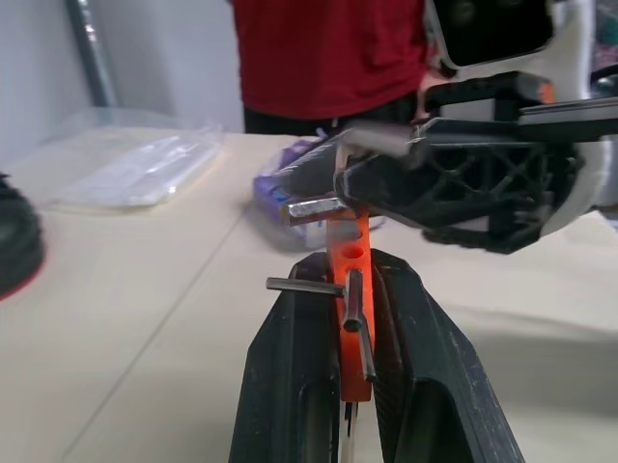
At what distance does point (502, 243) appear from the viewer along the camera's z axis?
0.379 feet

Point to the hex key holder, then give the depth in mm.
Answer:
(353, 378), 67 mm

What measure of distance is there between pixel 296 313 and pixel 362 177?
0.035 m

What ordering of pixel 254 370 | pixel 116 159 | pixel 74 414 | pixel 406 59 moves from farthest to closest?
pixel 406 59 > pixel 116 159 > pixel 74 414 > pixel 254 370

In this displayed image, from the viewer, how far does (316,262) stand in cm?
8.4

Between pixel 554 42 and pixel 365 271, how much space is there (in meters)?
0.106

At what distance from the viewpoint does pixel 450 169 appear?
0.096 metres

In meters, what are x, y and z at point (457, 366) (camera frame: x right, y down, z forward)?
(0.024, 0.022, 0.062)

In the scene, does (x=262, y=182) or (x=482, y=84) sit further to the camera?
(x=262, y=182)

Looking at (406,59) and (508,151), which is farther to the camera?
(406,59)

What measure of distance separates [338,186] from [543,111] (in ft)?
0.209

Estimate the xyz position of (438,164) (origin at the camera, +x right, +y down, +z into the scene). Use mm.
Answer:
(32, -17, 94)

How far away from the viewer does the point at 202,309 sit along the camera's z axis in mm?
291

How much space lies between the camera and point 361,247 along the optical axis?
8.1 cm

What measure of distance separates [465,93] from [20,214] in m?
0.369

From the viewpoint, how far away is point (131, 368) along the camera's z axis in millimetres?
244

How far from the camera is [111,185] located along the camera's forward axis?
45.5 centimetres

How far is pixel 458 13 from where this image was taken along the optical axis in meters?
0.130
